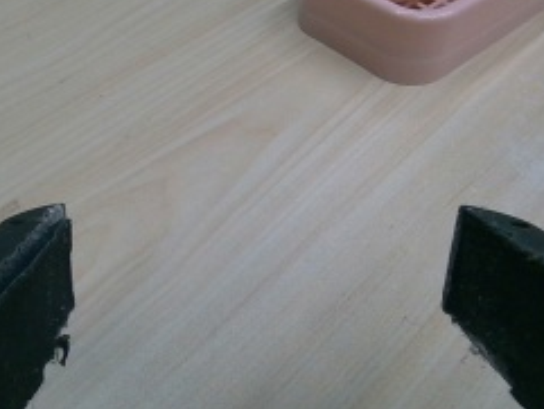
Measured from the camera, the surface at column 448, row 385 is 0.156 m away.
The image puts the pink slatted soap dish seen at column 418, row 32 at a depth of 0.216 m.
The vector from the pink slatted soap dish seen at column 418, row 32 to the surface at column 448, row 385 has a length of 0.142 m.
The distance separating the surface at column 19, row 206 and the surface at column 75, row 152 is roughly 0.035 m.
Of the two, the surface at column 156, row 249 and the surface at column 384, row 91, the one nearest the camera is the surface at column 156, row 249.
Along the camera's viewing axis, the surface at column 125, row 229 is 0.188 m out.
